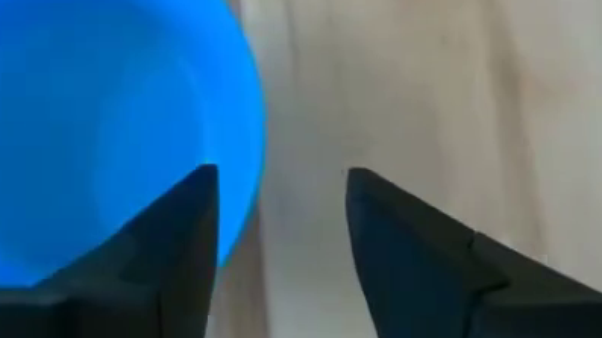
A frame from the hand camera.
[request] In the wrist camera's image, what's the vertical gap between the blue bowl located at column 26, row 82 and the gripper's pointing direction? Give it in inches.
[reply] 0.2 up
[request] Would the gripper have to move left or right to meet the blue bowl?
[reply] left
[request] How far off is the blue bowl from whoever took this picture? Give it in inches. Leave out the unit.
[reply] 6.7
